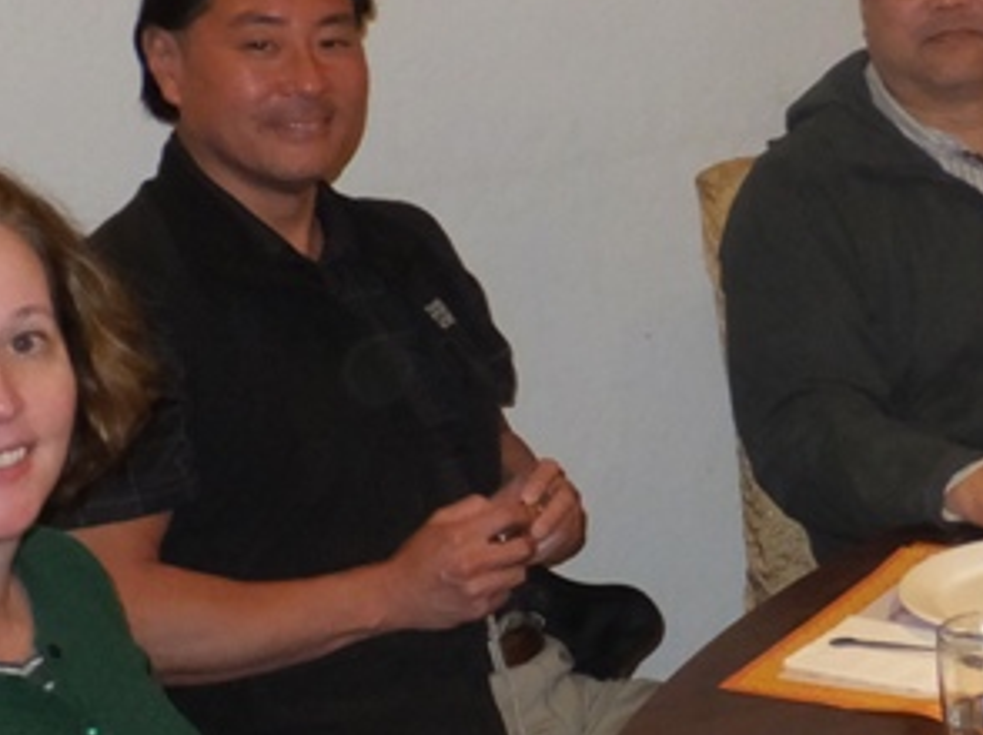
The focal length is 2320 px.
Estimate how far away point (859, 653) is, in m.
1.955
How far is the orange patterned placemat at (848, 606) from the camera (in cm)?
199.9
